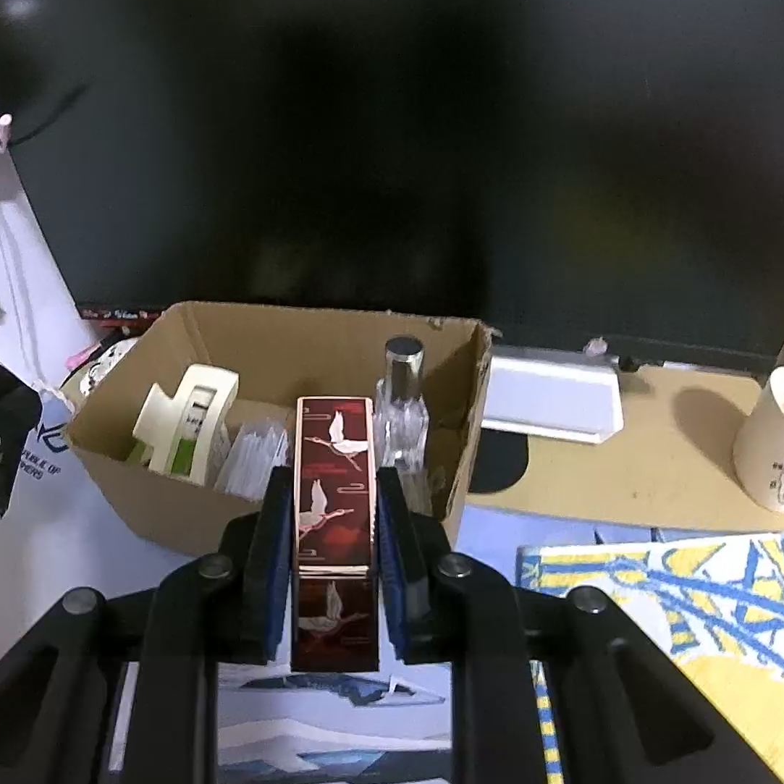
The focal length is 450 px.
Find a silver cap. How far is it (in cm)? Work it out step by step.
Position in the image: (404, 351)
Endpoints: (403, 400), (405, 336)
Apparent size = √((405 − 403)² + (400 − 336)²) = 64 px
Real size ≈ 3.0 cm
Depth = focal length × real size / apparent size = 450 × 3.0 / 64 = 21.1 cm
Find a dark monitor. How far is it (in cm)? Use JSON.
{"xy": [565, 116], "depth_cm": 17.6}
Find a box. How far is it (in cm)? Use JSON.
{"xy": [287, 354], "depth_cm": 33.5}
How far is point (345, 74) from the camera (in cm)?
19.4
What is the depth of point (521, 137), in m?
0.19
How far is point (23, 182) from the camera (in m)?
0.29
